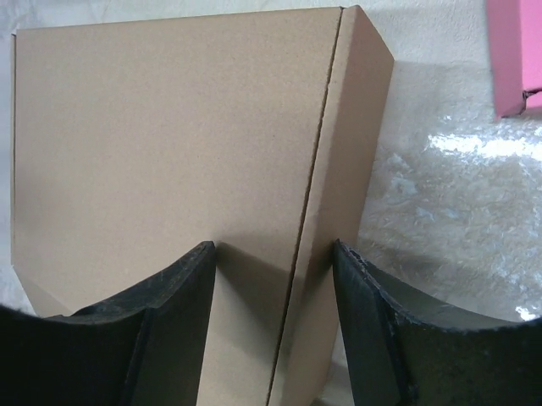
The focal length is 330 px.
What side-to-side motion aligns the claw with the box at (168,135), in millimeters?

51 mm left

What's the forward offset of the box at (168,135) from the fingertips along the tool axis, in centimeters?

4.6 cm

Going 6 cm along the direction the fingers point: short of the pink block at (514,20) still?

No

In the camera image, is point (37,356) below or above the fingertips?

Below

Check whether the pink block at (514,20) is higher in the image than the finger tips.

Yes

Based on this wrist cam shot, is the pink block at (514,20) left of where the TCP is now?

No

